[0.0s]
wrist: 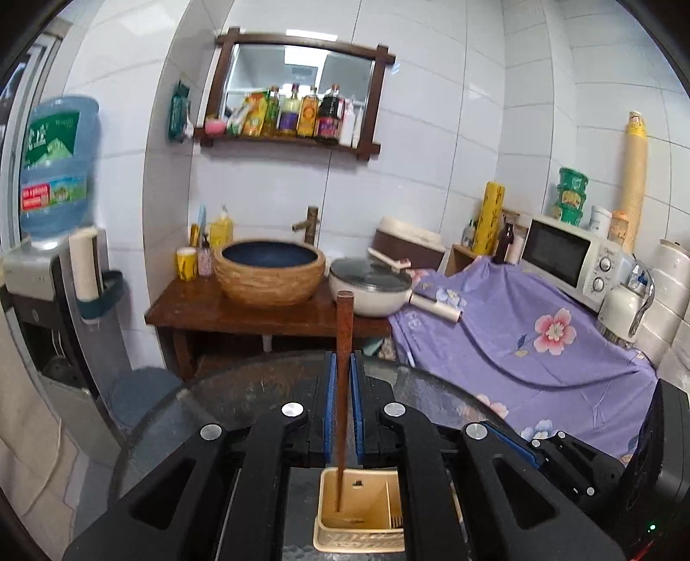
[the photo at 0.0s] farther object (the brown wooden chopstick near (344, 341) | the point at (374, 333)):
The point at (374, 333).
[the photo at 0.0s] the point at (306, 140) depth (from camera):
87.7 cm.
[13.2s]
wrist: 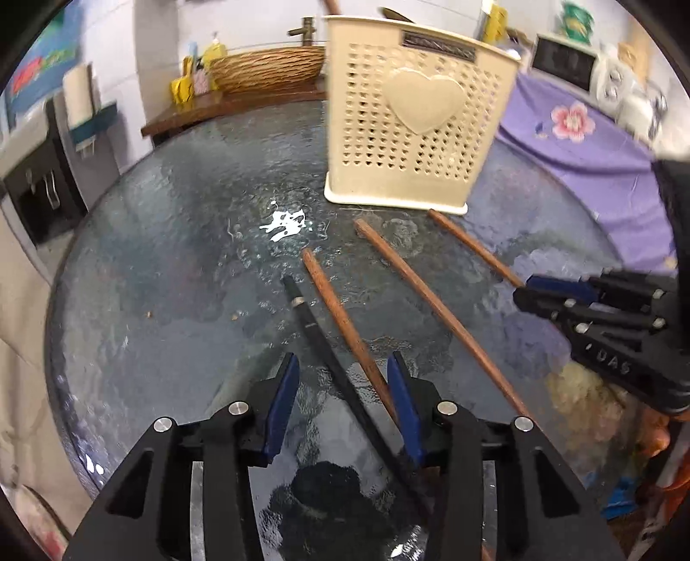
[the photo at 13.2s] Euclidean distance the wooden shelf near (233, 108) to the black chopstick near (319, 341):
73.2 cm.
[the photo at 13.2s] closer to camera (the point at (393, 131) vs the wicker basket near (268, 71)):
The point at (393, 131).
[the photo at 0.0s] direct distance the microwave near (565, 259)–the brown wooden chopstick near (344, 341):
102.5 cm.
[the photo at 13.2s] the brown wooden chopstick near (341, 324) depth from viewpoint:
14.5 cm.
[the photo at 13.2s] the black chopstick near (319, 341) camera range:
14.1 cm.
